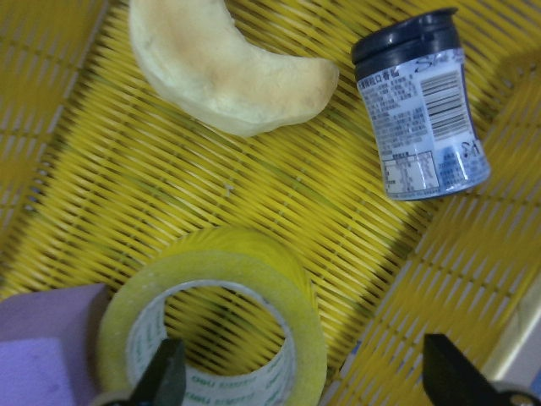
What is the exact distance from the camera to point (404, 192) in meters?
0.183

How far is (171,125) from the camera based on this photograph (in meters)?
0.220

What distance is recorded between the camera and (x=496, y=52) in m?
0.203

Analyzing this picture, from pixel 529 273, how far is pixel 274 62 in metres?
0.142

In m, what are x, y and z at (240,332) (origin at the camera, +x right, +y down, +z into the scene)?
(-0.019, 0.078, 0.239)

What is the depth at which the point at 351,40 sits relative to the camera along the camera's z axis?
0.684 ft

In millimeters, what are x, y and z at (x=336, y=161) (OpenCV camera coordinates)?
(37, -24, 221)

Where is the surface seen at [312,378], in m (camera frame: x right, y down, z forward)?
(0.019, 0.083, 0.186)

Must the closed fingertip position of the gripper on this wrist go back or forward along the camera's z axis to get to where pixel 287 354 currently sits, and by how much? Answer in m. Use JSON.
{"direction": "forward", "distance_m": 0.042}

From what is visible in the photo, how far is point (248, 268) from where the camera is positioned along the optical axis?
18.0cm

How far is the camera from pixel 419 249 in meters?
0.226

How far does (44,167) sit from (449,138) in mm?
215

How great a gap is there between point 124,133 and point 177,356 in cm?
14.0

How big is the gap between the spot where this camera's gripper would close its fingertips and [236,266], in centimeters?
4.5

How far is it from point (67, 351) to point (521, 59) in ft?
0.864

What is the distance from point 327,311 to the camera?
9.27 inches

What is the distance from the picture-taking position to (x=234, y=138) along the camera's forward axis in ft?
0.722

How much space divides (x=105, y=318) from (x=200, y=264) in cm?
5.3

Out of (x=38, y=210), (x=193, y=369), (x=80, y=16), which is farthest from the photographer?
(x=38, y=210)

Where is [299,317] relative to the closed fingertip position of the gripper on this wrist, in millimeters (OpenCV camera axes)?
(1, -5, 22)

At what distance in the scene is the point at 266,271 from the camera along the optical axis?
7.10 inches

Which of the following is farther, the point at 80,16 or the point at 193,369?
the point at 80,16

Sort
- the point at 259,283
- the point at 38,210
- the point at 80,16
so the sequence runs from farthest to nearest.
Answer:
the point at 38,210, the point at 80,16, the point at 259,283

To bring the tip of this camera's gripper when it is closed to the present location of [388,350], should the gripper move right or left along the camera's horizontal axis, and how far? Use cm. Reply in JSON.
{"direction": "right", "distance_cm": 5.1}

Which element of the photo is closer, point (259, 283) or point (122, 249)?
point (259, 283)

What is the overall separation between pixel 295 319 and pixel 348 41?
0.146 m

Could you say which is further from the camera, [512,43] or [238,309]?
[238,309]
